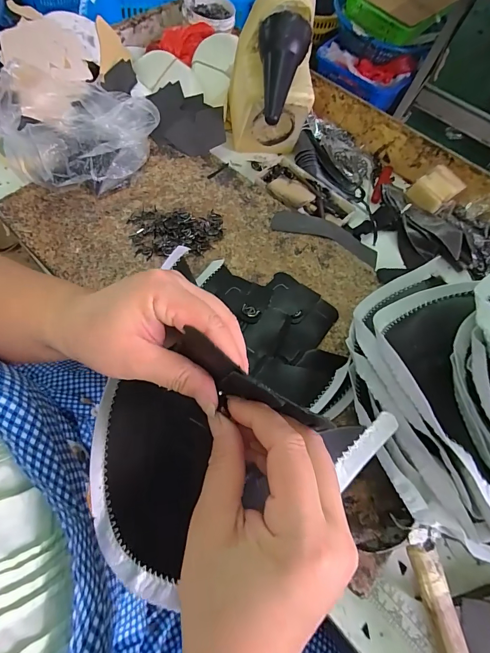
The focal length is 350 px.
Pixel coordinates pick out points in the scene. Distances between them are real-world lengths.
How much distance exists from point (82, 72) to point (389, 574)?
29.63 inches

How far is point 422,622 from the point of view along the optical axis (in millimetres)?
369

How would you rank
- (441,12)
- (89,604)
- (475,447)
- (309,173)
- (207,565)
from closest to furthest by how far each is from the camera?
(207,565) < (89,604) < (475,447) < (309,173) < (441,12)

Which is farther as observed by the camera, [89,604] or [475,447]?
[475,447]

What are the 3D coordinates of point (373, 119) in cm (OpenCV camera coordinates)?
(20.1, -33.3, 54.2)

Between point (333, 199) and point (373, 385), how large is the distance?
317 mm

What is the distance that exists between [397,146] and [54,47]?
560mm

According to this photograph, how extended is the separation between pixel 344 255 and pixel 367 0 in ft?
4.431

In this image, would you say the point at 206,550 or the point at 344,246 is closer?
the point at 206,550

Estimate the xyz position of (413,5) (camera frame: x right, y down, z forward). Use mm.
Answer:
(610, -1179, 1206)

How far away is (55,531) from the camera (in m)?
0.206

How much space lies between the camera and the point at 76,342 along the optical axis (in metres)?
0.206

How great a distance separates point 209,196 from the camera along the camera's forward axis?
49.0cm

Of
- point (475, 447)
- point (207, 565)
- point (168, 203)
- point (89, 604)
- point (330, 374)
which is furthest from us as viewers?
point (168, 203)

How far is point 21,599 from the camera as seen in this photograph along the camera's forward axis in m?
0.179

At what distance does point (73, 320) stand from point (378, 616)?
1.242 feet

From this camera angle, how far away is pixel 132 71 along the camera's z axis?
20.37 inches

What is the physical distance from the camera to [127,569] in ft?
0.919

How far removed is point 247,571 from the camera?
0.515 ft

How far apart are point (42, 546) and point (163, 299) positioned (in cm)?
14.7

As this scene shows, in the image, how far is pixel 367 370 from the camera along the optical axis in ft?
1.069

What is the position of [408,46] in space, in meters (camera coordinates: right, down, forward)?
(0.626, -1.090, 1.294)
